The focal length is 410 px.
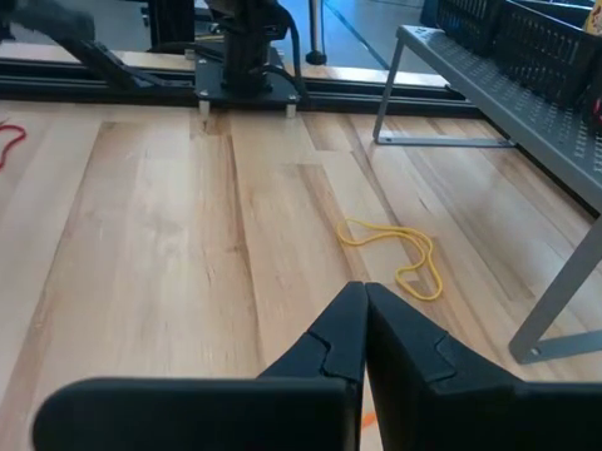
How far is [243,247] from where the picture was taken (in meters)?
0.335

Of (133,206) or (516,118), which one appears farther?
(133,206)

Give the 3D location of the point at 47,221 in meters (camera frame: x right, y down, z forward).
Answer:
(-0.199, -0.003, 0.333)

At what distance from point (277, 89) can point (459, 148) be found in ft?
0.822

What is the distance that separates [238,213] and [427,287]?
0.570 feet

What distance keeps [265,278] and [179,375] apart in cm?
9.3

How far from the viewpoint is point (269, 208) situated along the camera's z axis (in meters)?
0.378

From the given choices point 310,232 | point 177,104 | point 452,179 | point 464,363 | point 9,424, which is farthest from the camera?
point 177,104

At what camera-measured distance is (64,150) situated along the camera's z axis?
41.0 cm

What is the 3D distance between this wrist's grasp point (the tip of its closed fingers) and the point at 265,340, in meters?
0.176

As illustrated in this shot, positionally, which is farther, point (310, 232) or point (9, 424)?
point (310, 232)

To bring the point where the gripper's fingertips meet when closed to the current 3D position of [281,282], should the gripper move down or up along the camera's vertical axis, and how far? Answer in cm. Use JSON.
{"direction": "down", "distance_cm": 2.4}

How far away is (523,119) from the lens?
26.4 centimetres

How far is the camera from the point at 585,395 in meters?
0.033

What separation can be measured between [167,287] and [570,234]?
1.284ft

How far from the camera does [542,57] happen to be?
29.0 cm

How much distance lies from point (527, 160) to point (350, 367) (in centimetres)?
55.6

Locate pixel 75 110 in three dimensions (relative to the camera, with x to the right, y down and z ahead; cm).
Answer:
(-25.2, -12.9, 47.4)

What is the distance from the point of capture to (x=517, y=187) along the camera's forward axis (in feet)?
1.524

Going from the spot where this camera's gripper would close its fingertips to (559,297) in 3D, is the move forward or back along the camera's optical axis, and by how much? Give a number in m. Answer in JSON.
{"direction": "forward", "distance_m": 0.127}

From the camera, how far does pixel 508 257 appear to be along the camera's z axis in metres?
0.362

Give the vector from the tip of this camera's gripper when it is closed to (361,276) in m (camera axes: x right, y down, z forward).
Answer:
(0.031, 0.022, 0.216)

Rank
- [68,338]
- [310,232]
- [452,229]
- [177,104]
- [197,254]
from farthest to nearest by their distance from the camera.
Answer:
[177,104] > [452,229] > [310,232] > [197,254] > [68,338]

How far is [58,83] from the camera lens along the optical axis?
0.484 metres

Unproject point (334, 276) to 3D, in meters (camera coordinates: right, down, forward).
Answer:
(0.027, 0.040, 0.320)

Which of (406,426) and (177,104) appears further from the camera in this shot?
(177,104)

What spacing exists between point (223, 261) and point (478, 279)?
211 mm
